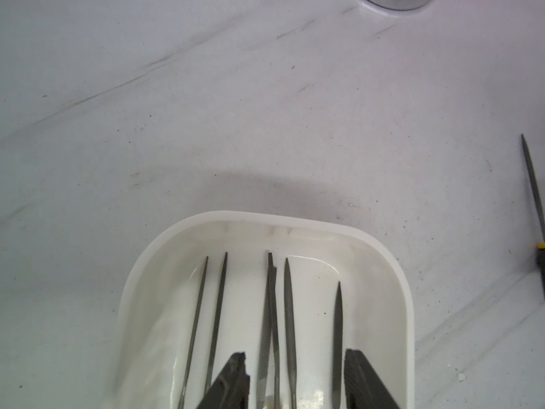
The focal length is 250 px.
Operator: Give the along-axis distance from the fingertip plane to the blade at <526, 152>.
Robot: 219 millimetres.
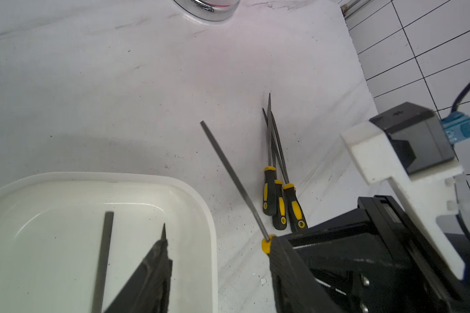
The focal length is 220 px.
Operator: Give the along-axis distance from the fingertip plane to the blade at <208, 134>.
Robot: 192 millimetres.
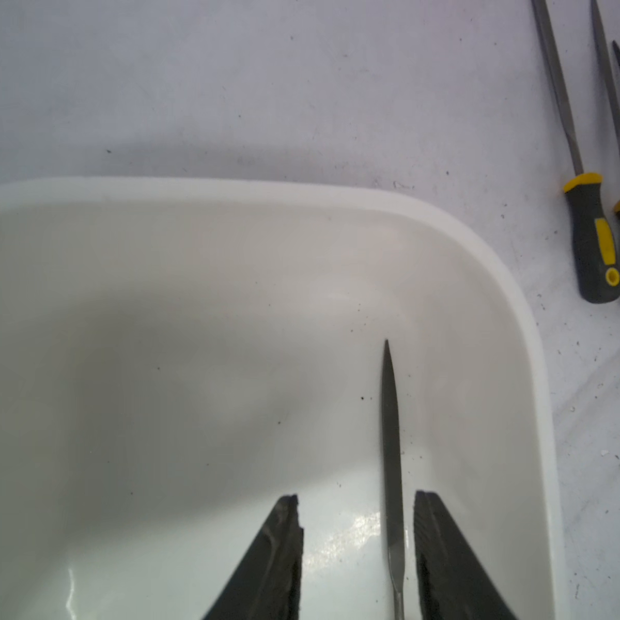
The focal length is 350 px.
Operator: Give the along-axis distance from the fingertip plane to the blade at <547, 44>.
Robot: 165 millimetres.
